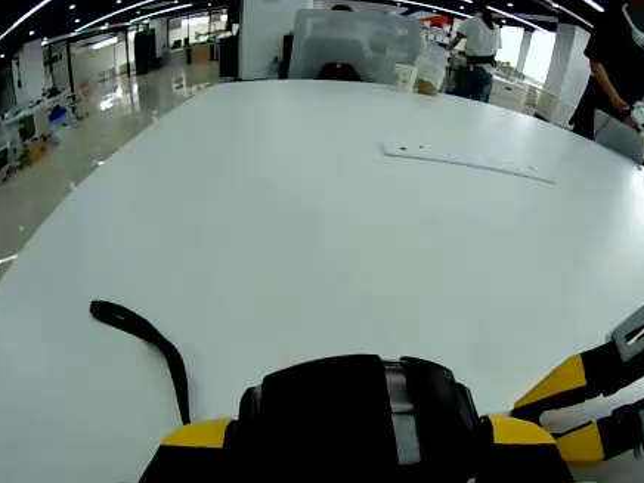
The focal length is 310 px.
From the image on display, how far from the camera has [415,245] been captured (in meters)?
0.270

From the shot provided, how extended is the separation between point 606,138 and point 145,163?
1.678 meters

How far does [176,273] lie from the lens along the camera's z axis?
0.233 meters

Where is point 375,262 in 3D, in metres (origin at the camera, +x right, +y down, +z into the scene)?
(0.044, 0.017, 0.253)

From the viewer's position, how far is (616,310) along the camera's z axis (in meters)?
0.203

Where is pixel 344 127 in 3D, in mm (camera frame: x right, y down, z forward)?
(35, -199, 520)

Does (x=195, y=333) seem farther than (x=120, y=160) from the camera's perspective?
No

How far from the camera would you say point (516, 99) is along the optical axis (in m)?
2.911

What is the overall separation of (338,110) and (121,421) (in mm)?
636

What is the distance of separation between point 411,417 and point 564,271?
288mm

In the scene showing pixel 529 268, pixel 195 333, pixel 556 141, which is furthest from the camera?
pixel 556 141

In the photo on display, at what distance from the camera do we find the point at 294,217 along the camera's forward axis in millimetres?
295

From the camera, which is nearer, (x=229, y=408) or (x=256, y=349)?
(x=229, y=408)

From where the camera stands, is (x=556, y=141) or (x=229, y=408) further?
(x=556, y=141)

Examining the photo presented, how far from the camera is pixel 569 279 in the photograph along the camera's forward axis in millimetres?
238

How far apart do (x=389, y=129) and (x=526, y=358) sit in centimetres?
45.3

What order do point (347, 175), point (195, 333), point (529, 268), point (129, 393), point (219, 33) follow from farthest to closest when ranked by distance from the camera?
point (219, 33)
point (347, 175)
point (529, 268)
point (195, 333)
point (129, 393)

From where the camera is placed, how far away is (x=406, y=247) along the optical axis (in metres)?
0.268

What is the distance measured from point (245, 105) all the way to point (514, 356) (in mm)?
686

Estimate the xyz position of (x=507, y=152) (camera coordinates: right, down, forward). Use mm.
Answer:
(348, -182, 509)

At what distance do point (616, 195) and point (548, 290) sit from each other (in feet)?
1.693

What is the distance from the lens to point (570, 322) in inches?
7.72

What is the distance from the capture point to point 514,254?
265 millimetres
